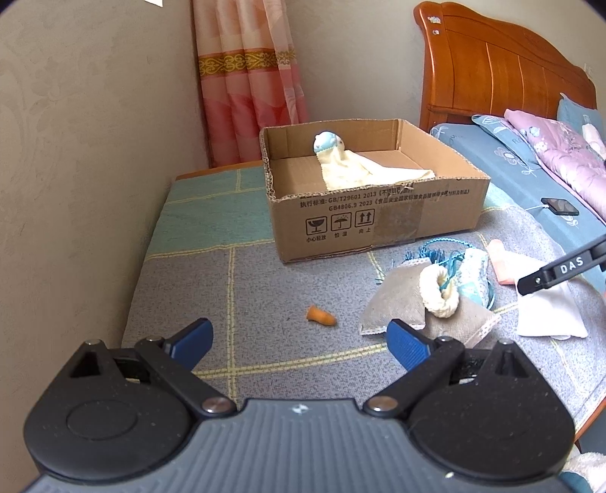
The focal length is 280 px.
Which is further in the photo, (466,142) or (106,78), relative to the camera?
(466,142)

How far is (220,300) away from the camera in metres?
0.26

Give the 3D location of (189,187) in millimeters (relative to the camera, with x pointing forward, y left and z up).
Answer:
(425, 178, 109)

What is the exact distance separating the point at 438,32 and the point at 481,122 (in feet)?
1.47

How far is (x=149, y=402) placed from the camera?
0.184 ft

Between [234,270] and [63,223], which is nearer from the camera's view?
[63,223]

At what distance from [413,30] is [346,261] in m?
1.27

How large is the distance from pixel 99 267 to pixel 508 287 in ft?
1.36

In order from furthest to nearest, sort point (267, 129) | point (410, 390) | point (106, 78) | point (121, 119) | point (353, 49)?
point (353, 49)
point (267, 129)
point (121, 119)
point (106, 78)
point (410, 390)

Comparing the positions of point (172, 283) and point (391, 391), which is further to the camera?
point (172, 283)

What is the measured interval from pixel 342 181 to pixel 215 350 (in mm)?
269

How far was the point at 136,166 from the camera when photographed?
0.32 m

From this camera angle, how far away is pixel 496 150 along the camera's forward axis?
0.83m

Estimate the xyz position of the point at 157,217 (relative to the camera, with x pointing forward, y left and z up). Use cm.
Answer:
(38.2, 21.2, 5.7)

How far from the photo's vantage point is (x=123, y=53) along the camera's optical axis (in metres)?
0.25

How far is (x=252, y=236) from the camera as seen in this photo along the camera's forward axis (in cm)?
32.1

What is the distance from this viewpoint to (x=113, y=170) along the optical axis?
260mm

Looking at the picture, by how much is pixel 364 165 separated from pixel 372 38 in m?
0.99

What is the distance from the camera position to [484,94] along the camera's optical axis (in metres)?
0.95

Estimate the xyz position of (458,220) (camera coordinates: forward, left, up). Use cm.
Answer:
(28.9, -18.3, 4.0)

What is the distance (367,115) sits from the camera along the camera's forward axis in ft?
3.84

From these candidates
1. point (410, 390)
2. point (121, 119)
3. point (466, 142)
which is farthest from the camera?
point (466, 142)
